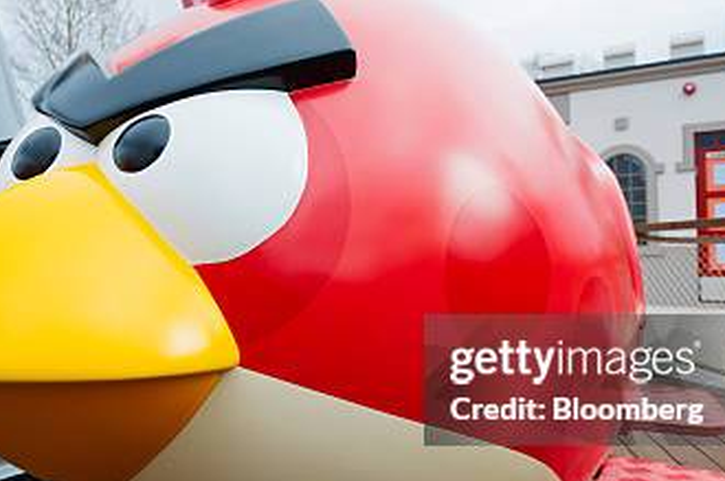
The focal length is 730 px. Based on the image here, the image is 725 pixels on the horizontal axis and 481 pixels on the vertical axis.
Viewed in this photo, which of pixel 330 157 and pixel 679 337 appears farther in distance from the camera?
pixel 679 337

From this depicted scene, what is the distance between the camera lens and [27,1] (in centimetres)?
979

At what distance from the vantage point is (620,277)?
1.33 meters

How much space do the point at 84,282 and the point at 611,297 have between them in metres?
0.87

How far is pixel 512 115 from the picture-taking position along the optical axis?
46.0 inches

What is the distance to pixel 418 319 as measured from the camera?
99 cm

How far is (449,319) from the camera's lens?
1.01 m

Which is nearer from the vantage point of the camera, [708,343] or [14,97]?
[14,97]

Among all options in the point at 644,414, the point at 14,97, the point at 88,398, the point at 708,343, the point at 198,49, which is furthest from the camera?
the point at 708,343

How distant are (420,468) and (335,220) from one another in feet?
1.19

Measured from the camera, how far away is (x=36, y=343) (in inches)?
30.9

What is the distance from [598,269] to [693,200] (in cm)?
902

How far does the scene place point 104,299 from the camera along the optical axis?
83cm

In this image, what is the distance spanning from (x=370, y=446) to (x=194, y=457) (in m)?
0.23

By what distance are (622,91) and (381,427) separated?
9.82 metres

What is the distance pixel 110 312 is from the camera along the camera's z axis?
0.82 metres

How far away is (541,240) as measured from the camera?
1.10m

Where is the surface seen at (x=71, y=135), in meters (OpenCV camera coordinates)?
(-0.46, -0.17, 1.12)

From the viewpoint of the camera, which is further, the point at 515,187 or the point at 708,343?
the point at 708,343

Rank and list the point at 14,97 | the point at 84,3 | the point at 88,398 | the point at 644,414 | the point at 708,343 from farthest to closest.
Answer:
the point at 84,3
the point at 708,343
the point at 14,97
the point at 644,414
the point at 88,398

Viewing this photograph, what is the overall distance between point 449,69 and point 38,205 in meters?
0.64

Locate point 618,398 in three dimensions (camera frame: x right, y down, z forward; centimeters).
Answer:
(44, 27, 131)

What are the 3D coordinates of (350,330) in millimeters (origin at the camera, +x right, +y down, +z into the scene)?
(-17, 118, 958)
